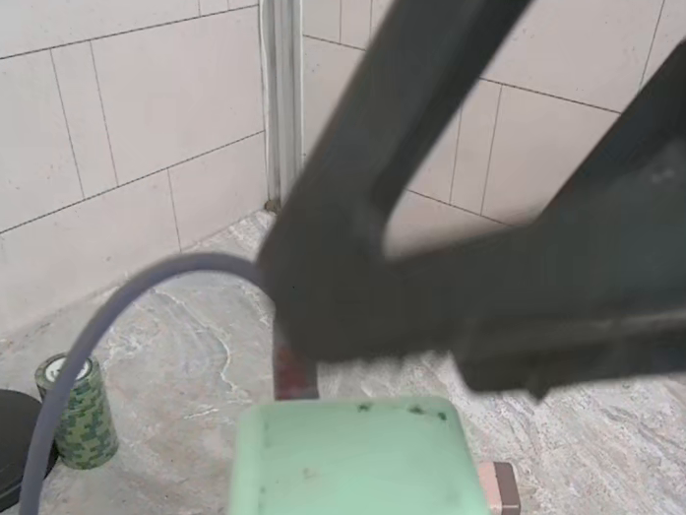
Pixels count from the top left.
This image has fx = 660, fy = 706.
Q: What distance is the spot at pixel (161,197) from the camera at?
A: 68.2 cm or so.
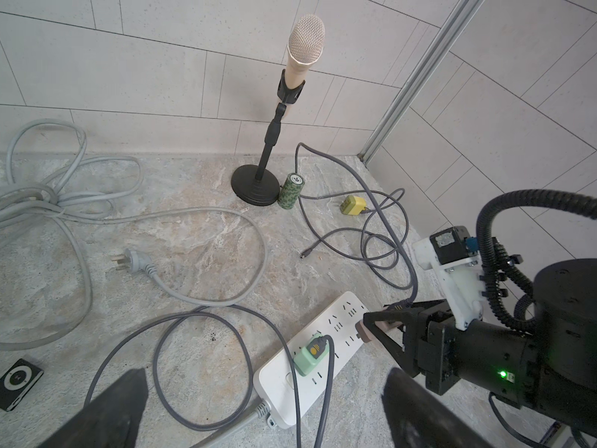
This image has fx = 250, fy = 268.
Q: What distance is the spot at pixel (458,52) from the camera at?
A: 66.5 cm or so.
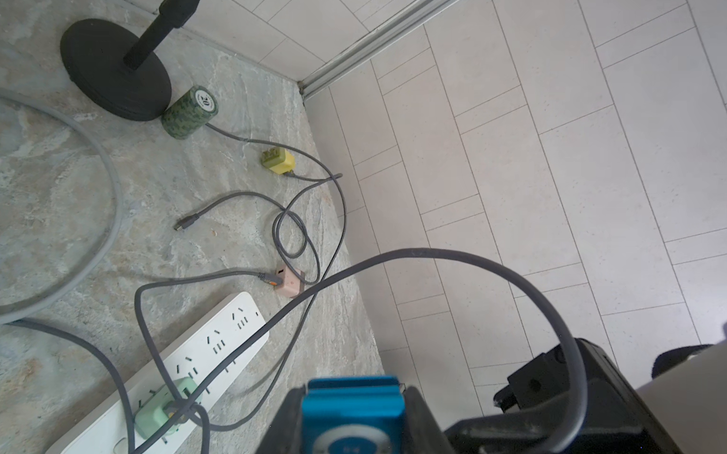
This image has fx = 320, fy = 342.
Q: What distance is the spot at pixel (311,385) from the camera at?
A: 8.1 cm or so.
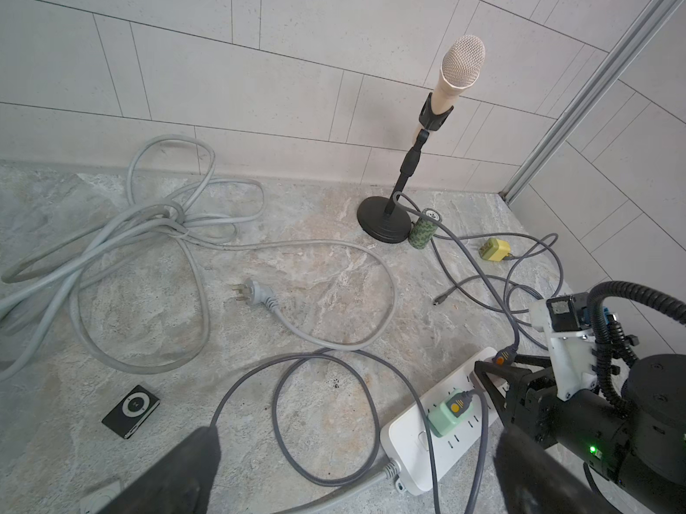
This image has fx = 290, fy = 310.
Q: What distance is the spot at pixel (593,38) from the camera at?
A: 55.1 cm or so.
